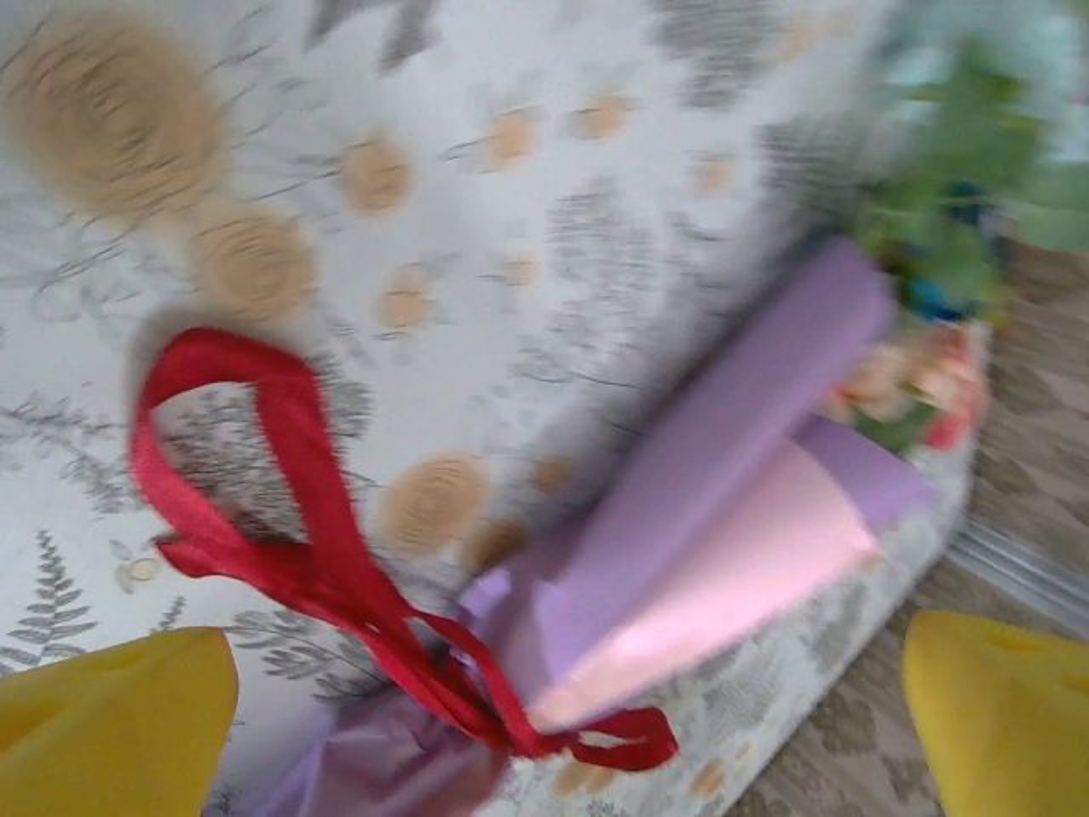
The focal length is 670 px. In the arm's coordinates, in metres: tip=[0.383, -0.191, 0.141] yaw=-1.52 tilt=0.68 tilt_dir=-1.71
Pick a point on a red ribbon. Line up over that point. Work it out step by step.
Red ribbon: at (330, 579)
Going straight down, the gripper lands at: (278, 356)
Error right in the picture ≈ -0.003 m
Error up in the picture ≈ -0.078 m
Picture right, in the arm's axes = (cos(yaw), sin(yaw)) = (cos(-1.52), sin(-1.52)) = (0.051, -0.999)
Picture up, in the arm's axes = (-sin(yaw), cos(yaw)) = (0.999, 0.051)
Move = error right × picture right + error up × picture up = -0.003 × (0.051, -0.999) + (-0.078) × (0.999, 0.051) = (-0.078, -0.001) m
New position = tip + move = (0.383, -0.191) + (-0.078, -0.001) = (0.305, -0.192) m
Distance to move = √((-0.078)² + (-0.001)²) = 0.078 m
Already lined up (within 0.02 m)? 0.078 ≥ 0.02, so no
